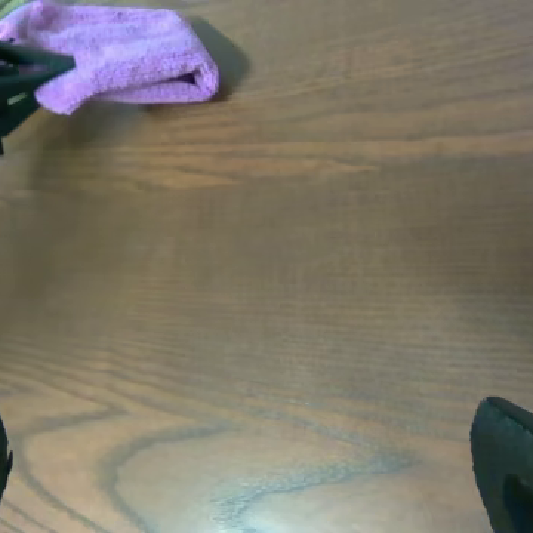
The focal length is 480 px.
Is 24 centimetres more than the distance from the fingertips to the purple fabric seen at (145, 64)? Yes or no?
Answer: no
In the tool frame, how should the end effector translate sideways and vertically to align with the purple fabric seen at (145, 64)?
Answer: left 6.5 centimetres, up 5.9 centimetres
